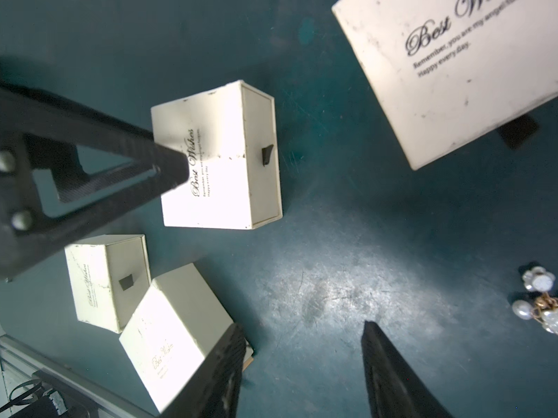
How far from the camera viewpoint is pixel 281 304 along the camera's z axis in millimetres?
179

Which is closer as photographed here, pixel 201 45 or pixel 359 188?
pixel 359 188

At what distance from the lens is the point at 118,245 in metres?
0.227

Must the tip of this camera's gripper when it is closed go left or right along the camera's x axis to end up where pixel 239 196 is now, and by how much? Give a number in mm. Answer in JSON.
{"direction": "left", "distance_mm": 30}

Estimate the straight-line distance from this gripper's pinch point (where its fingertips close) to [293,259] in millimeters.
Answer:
76

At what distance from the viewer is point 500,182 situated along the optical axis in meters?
0.109

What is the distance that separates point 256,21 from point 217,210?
0.125 metres

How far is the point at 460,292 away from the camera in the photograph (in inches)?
4.78

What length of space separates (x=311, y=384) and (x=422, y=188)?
151 mm

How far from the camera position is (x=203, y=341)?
17.9 centimetres

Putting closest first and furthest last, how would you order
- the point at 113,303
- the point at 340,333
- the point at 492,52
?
the point at 492,52 → the point at 340,333 → the point at 113,303

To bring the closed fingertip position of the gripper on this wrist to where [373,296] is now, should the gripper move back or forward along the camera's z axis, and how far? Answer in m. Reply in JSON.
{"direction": "forward", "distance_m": 0.049}

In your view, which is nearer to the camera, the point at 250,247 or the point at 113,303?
the point at 250,247

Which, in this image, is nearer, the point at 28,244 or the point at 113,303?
the point at 28,244

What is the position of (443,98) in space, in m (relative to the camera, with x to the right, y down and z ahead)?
(0.064, -0.040, 0.086)

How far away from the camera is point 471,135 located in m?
0.083

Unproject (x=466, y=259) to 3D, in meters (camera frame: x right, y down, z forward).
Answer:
(0.100, 0.025, 0.119)

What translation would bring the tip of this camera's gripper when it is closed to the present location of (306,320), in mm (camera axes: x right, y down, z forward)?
(14, 25, 74)

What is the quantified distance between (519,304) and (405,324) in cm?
5.5

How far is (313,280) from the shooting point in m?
0.163

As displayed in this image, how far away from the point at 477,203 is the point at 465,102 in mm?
56

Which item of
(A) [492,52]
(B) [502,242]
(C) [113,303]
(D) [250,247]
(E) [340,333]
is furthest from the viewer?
(C) [113,303]

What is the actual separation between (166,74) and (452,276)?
0.837 feet

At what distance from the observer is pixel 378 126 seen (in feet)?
0.435

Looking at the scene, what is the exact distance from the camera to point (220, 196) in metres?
0.149

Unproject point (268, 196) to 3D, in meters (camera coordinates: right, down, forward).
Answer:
(-0.007, -0.008, 0.156)

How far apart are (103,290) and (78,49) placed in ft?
0.808
